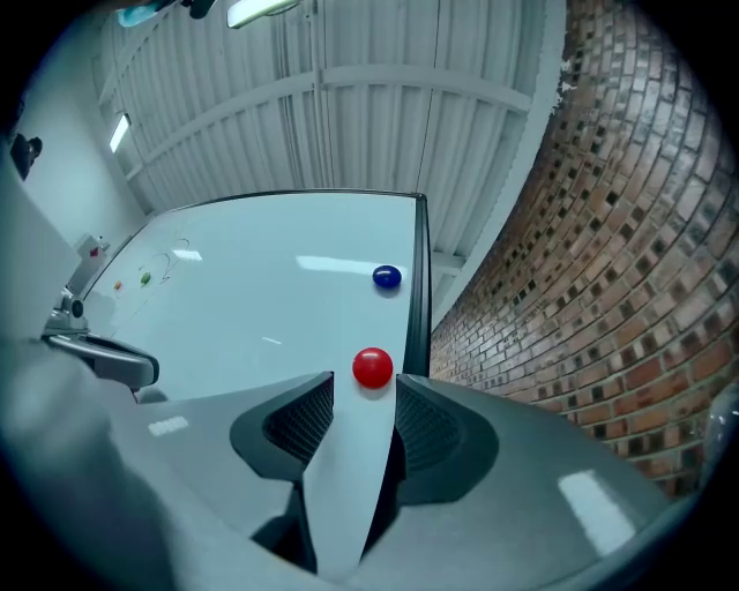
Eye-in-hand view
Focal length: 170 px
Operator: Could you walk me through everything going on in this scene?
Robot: A gripper with two dark, textured fingertips reaches toward a large white board that has a round red piece and a round blue piece on it, with smaller colored items farther off. A brick wall curves along the right because of the wide-angle lens. Overhead there is a pale ribbed ceiling with bright light fixtures.
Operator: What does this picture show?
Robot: It shows a wide-angle view from a gripper facing a white board with a few small colorful pieces on it, beside a brick wall.
Operator: Is the blue magnet at 387,277 nearer to the camera than the spot at pixel 381,164, or the other way round?
Robot: the blue magnet at 387,277
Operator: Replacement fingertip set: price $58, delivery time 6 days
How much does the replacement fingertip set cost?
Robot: It costs $58.
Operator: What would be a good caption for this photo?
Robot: A gripper reaches toward colorful round pieces on a white board.
